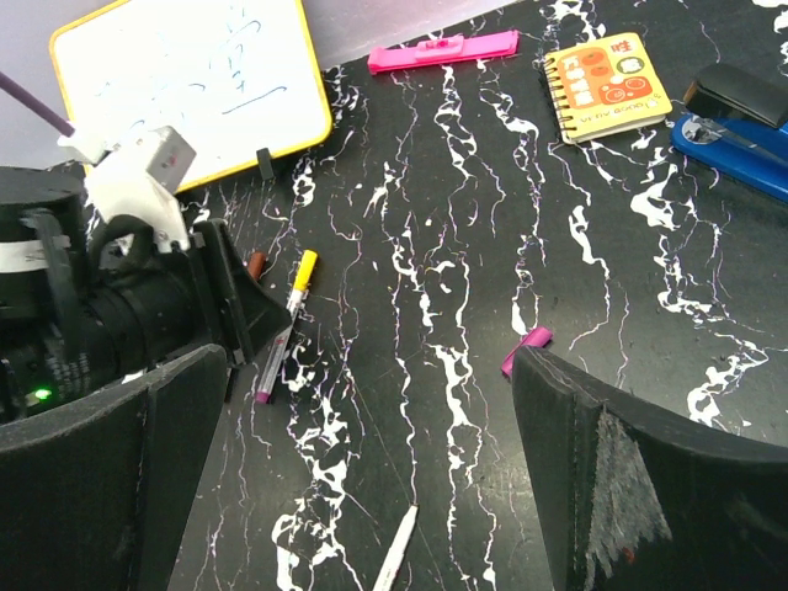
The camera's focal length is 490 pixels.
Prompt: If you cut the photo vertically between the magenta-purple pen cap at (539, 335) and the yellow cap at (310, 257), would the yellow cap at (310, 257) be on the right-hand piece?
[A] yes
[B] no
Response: [B]

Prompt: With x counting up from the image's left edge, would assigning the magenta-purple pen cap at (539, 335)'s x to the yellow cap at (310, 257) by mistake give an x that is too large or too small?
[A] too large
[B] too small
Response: [A]

